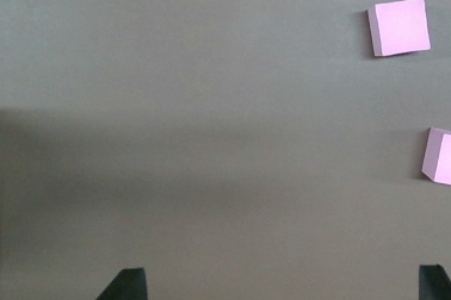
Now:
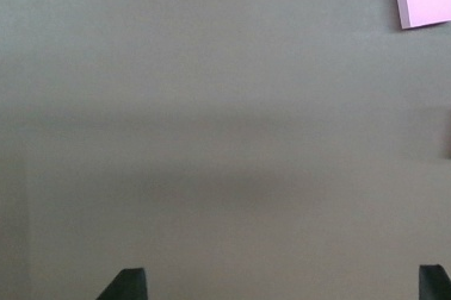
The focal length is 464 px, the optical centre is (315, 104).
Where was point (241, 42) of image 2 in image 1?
[221, 65]
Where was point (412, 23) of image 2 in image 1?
[384, 52]
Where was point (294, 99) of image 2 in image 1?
[271, 120]
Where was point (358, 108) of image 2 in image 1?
[332, 130]
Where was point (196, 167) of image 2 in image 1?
[174, 185]
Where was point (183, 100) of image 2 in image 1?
[163, 120]
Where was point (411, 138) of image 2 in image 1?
[381, 159]
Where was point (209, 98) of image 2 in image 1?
[189, 118]
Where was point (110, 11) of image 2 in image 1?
[94, 32]
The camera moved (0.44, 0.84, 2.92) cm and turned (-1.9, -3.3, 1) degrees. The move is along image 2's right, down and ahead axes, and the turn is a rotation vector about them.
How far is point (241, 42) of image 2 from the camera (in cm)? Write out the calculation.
In image 1: (221, 65)
Lens distortion: small
With the camera's turn undone = (221, 65) rotated by (1.9, 3.3, -1) degrees = (247, 51)
Shift in y = 51 − 42 = 9 px, too small to triangulate
Estimated depth ≈ 58.3 cm
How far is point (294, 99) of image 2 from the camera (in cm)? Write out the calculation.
In image 1: (271, 120)
Lens distortion: small
With the camera's turn undone = (271, 120) rotated by (1.9, 3.3, -1) degrees = (298, 105)
Shift in y = 105 − 99 = 6 px, too small to triangulate
Estimated depth ≈ 59.0 cm
